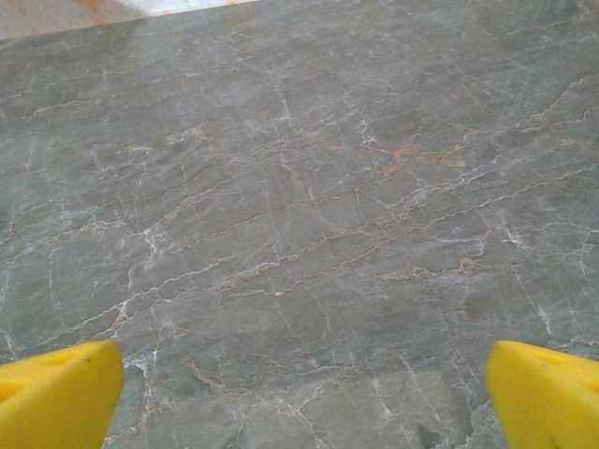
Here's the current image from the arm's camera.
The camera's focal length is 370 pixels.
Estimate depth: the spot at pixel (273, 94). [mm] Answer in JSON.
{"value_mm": 273}

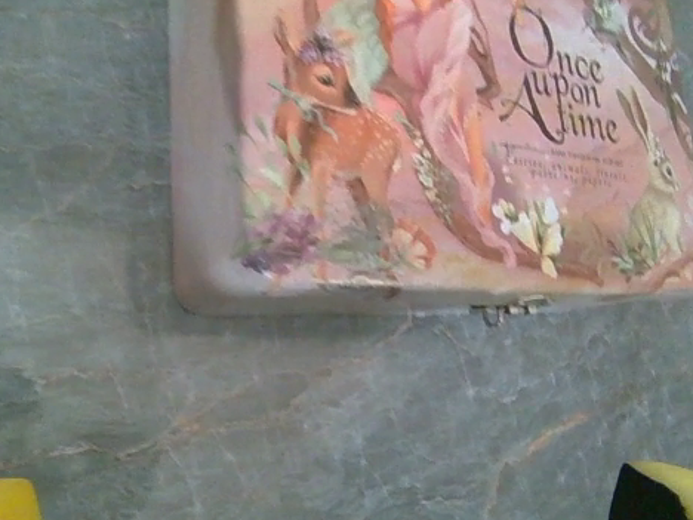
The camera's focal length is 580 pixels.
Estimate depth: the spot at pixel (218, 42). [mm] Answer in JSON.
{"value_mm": 183}

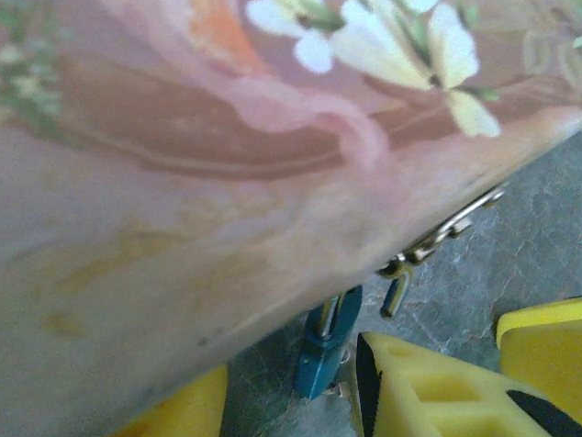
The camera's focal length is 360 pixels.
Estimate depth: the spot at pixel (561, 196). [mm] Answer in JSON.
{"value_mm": 203}

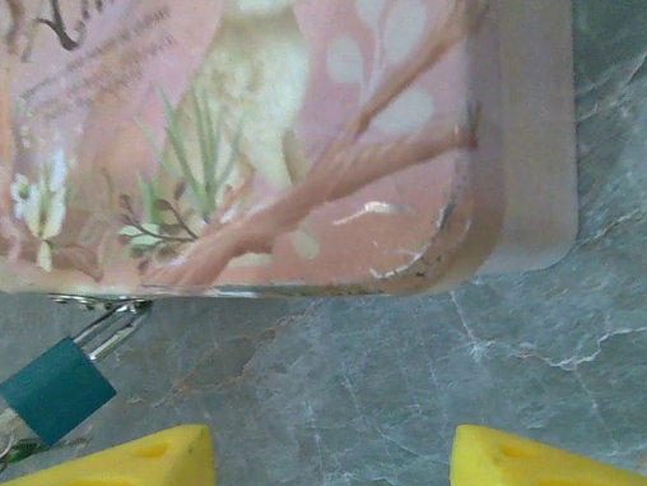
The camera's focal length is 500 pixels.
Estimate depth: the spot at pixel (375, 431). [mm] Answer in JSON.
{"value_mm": 170}

